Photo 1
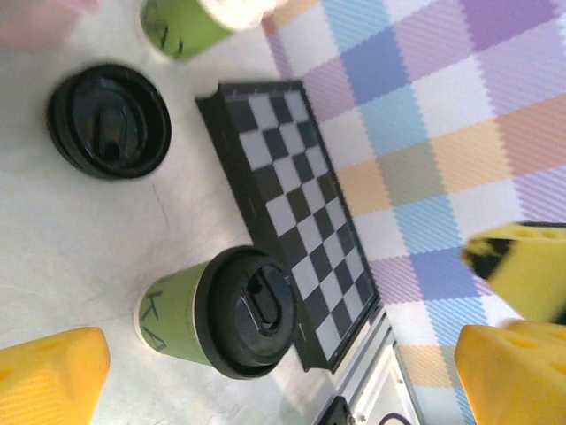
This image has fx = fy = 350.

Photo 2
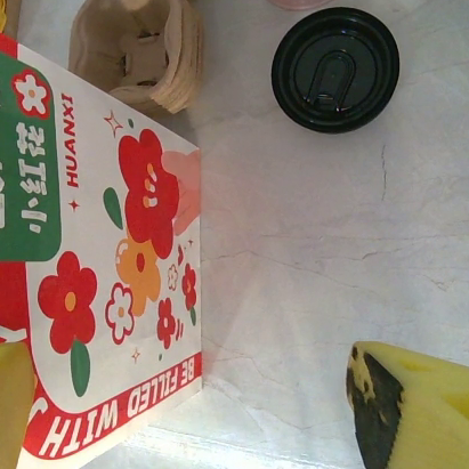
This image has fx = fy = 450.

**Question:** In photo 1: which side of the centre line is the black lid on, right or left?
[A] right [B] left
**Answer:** B

